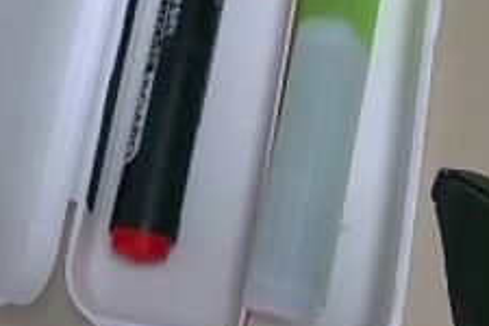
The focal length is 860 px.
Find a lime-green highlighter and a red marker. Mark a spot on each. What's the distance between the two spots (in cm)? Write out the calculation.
Lime-green highlighter: pixel (327, 114), depth: about 22.2 cm
Red marker: pixel (174, 57), depth: about 23.6 cm
Gap across the image: about 4.2 cm
Depth gap = 23.6 - 22.2 = 1.4 cm
Distance = sqrt(gap across the image^2 + depth gap^2) = sqrt(4.2^2 + 1.4^2) = 4.4 cm
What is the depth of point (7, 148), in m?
0.212
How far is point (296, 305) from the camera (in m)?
0.214
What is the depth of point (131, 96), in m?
0.244
